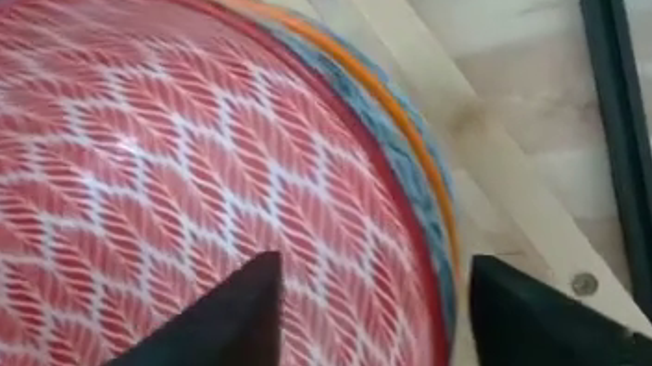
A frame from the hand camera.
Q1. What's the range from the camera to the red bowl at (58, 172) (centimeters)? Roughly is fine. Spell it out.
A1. fourteen centimetres

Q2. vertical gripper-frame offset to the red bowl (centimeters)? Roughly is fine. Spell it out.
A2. one centimetre up

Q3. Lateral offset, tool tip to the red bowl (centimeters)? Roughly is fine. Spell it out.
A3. seven centimetres to the left

